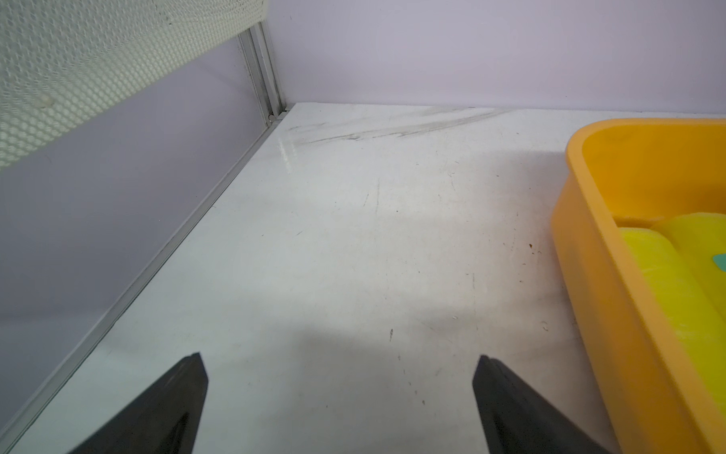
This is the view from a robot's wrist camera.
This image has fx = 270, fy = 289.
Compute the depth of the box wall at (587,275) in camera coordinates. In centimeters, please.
Close to 14.7 cm.

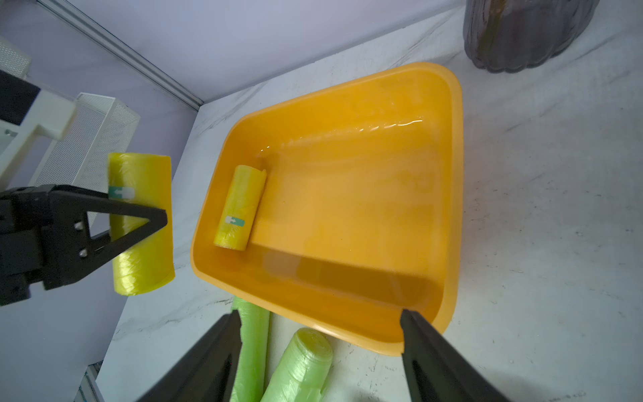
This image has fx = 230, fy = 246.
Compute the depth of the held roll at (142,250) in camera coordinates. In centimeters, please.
Close to 22.5 cm.

